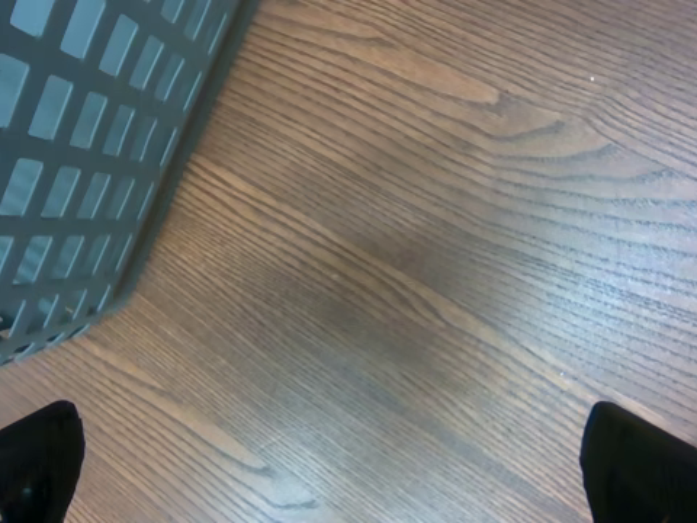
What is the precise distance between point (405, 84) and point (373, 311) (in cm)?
14.4

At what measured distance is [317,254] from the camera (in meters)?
0.312

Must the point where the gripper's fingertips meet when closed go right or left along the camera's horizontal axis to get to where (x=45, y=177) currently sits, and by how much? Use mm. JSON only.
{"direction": "left", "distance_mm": 128}

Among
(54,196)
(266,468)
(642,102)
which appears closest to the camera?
(54,196)

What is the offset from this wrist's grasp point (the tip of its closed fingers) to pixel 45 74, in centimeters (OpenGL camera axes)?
(-11.4, 10.8, -8.4)

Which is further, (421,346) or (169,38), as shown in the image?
(421,346)

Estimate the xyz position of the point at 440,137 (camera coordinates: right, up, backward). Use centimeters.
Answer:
(5.6, 7.6, -29.3)

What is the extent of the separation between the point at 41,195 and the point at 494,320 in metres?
0.249

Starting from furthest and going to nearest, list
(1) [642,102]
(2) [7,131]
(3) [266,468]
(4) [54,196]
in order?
(3) [266,468]
(1) [642,102]
(4) [54,196]
(2) [7,131]

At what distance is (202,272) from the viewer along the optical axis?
33.0 centimetres

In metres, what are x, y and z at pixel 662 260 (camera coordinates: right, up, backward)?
(0.174, 0.000, -0.268)

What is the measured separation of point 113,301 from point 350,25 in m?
0.245

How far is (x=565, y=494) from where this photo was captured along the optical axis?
28.1 cm

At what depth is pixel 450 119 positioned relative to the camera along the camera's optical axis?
0.956ft

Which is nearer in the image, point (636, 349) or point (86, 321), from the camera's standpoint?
point (636, 349)

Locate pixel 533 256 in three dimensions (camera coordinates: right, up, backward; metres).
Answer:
(0.109, 0.003, -0.283)

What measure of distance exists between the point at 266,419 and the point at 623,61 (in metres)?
0.309

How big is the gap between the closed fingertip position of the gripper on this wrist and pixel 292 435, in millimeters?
240

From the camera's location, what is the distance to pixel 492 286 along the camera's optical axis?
0.288 m

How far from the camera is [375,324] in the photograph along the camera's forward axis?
0.997 feet

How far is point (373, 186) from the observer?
303 millimetres

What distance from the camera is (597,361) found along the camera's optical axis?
276mm

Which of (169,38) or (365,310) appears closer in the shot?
(169,38)

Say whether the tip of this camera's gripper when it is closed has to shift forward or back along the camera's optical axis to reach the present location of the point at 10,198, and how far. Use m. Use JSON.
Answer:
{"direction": "forward", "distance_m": 0.105}

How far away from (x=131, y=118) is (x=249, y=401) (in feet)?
0.646

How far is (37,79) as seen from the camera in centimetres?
17.7

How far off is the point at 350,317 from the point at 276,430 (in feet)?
0.312
